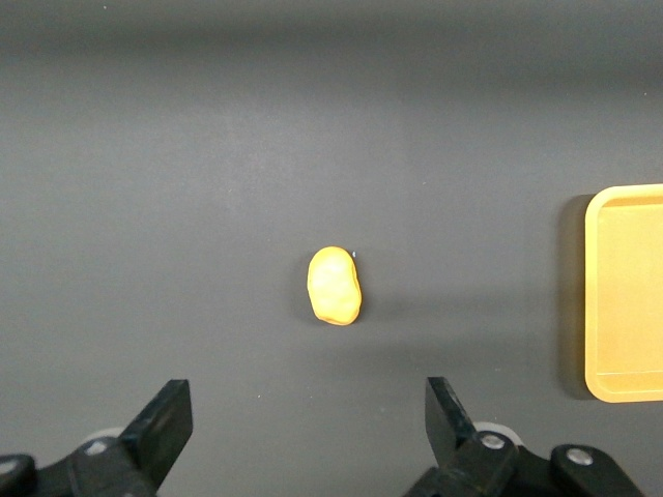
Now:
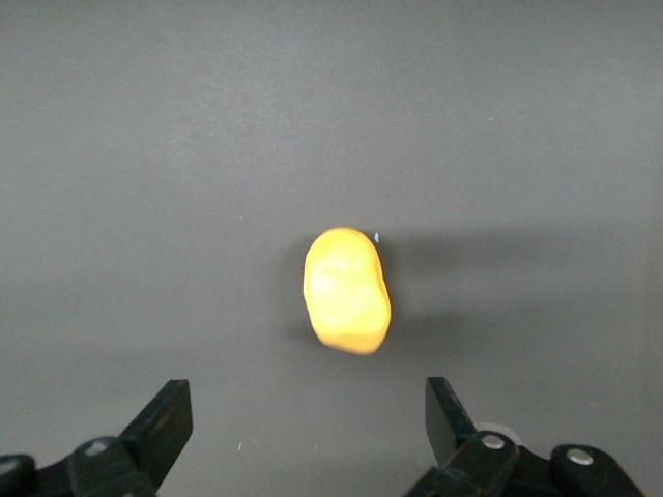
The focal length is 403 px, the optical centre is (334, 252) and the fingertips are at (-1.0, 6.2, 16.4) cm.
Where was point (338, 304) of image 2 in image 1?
[329, 292]
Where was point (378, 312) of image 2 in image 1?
[353, 296]
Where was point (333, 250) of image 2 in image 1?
[326, 259]
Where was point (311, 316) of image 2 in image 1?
[312, 301]
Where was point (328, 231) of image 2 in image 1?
[324, 248]
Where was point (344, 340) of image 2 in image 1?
[332, 314]
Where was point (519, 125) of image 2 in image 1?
[441, 187]
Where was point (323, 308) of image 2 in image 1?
[320, 294]
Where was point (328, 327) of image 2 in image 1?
[323, 307]
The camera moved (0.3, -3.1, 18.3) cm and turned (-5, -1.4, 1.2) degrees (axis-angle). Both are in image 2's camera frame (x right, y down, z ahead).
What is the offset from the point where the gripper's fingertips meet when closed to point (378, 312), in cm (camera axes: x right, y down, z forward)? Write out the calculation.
Same point in image 1: (353, 296)
Lens distortion: small
Corrected for the turn = (353, 296) rotated by (5, 1.4, -1.2) degrees = (363, 260)
Parallax in y = 260 - 312 = -52 px
Pixels from centre = 260 - 252 = 8 px
Depth = (focal length * move down - pixels from centre * move ahead) / parallax = (403 * (-3.1) - 8 * 18.3) / (-52) = (-1249.3 - 146.4) / (-52) = -1395.7 / (-52) = 26.8 cm
Right of the camera = (x - centre x) * depth / focal length = (378 - 334) * 26.8 / 403 = 2.9 cm
Down from the camera = (y - centre y) * depth / focal length = (312 - 252) * 26.8 / 403 = 4.0 cm
From the fingertips = (right, down, depth) - fingertips = (2.9, 4.0, 26.8) - (-1.0, 6.2, 16.4) = (3.9, -2.2, 10.4) cm
Would the fingertips close on that exact spot? no
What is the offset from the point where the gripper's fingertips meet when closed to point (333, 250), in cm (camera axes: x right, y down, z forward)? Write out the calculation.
Same point in image 1: (326, 259)
Lens distortion: small
Corrected for the turn = (326, 259) rotated by (5, 1.4, -1.2) degrees = (336, 224)
Parallax in y = 224 - 250 = -26 px
Pixels from centre = 224 - 252 = -28 px
Depth = (focal length * move down - pixels from centre * move ahead) / parallax = (403 * (-3.1) - (-28) * 18.3) / (-26) = (-1249.3 - (-512.4)) / (-26) = -736.9 / (-26) = 28.3 cm
Right of the camera = (x - centre x) * depth / focal length = (333 - 334) * 28.3 / 403 = -0.1 cm
Down from the camera = (y - centre y) * depth / focal length = (250 - 252) * 28.3 / 403 = -0.1 cm
From the fingertips = (right, down, depth) - fingertips = (-0.1, -0.1, 28.3) - (-1.0, 6.2, 16.4) = (0.9, -6.3, 11.9) cm
Would the fingertips close on that exact spot? no
